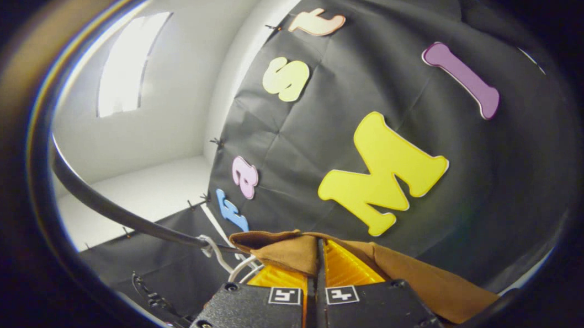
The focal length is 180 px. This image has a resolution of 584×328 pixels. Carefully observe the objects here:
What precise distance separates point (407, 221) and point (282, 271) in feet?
1.64

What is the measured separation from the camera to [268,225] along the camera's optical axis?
0.86 meters

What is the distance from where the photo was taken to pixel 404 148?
0.41 meters

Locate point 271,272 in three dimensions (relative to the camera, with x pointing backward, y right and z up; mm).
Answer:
(-90, -15, -75)

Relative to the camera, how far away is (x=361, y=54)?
44.7cm

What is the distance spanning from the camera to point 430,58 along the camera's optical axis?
11.35 inches

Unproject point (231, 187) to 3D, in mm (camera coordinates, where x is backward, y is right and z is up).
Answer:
(-1050, -382, -164)

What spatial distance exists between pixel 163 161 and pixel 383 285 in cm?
253.3

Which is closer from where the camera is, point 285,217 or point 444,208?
point 444,208

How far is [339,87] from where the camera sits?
0.53 meters

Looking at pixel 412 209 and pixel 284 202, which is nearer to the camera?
pixel 412 209

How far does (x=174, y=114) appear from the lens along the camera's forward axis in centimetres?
161.1

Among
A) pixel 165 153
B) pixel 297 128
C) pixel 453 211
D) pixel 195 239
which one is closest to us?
pixel 195 239

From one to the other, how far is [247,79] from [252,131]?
0.34 meters

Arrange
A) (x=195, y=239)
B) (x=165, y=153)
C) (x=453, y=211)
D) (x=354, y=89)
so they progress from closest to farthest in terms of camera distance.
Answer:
(x=195, y=239), (x=453, y=211), (x=354, y=89), (x=165, y=153)

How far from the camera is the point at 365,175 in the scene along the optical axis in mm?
499

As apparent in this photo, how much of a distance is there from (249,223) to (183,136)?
163.8 centimetres

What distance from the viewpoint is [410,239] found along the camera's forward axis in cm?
41.7

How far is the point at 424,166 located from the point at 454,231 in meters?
0.26

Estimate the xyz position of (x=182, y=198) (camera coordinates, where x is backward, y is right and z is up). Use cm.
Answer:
(-173.4, -127.0, -43.0)

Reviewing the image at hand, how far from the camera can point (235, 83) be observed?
1412 mm

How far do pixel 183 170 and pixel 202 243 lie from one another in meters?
2.21
